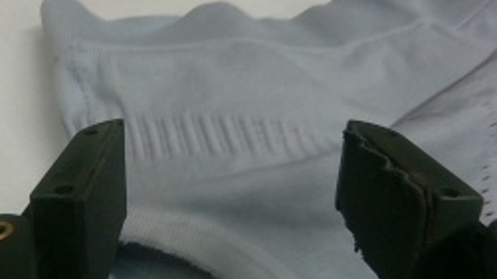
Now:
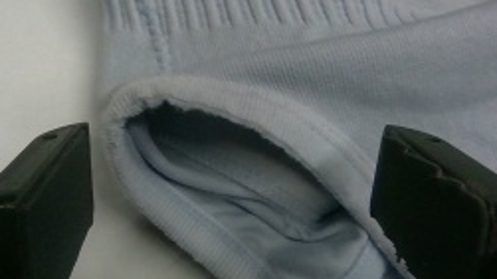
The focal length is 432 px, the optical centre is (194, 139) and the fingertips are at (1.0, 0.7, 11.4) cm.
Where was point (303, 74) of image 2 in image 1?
[229, 203]
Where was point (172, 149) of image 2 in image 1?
[121, 266]
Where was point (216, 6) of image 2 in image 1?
[158, 138]
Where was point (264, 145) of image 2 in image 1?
[195, 269]
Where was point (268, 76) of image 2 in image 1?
[198, 206]
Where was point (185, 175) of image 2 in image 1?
out of view
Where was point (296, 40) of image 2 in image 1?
[224, 171]
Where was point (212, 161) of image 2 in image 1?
[156, 277]
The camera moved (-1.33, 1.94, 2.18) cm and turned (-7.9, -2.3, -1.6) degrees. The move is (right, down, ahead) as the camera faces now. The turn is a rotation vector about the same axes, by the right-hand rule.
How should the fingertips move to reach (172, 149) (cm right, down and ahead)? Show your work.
Match in image 1: (121, 266)
Lens distortion: small
Corrected for the turn = (121, 266) rotated by (7.9, 2.3, 1.6) degrees = (138, 201)
Shift in y = 201 - 149 = 52 px
Pixels from centre = 201 - 139 = 62 px
Depth = (focal length * move down - pixels from centre * move ahead) / shift = (432 * 1.94 - 62 * 2.18) / 52 = (838.08 - 135.16) / 52 = 702.92 / 52 = 13.5 cm
Right of the camera = (x - centre x) * depth / focal length = (172 - 194) * 13.5 / 432 = -0.7 cm
Down from the camera = (y - centre y) * depth / focal length = (149 - 139) * 13.5 / 432 = 0.3 cm
Offset = (right, down, depth) - fingertips = (-0.7, 0.3, 13.5) - (1.0, 0.7, 11.4) = (-1.7, -0.4, 2.1) cm
Is that point where the fingertips would close? no
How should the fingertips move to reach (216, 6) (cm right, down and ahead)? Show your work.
Match in image 1: (158, 138)
Lens distortion: small
Corrected for the turn = (158, 138) rotated by (7.9, 2.3, 1.6) degrees = (176, 77)
Shift in y = 77 - 6 = 71 px
Pixels from centre = 77 - 139 = -62 px
Depth = (focal length * move down - pixels from centre * move ahead) / shift = (432 * 1.94 - (-62) * 2.18) / 71 = (838.08 - (-135.16)) / 71 = 973.24 / 71 = 13.7 cm
Right of the camera = (x - centre x) * depth / focal length = (216 - 194) * 13.7 / 432 = 0.7 cm
Down from the camera = (y - centre y) * depth / focal length = (6 - 139) * 13.7 / 432 = -4.2 cm
Offset = (right, down, depth) - fingertips = (0.7, -4.2, 13.7) - (1.0, 0.7, 11.4) = (-0.3, -4.9, 2.3) cm
Is that point where the fingertips would close? no
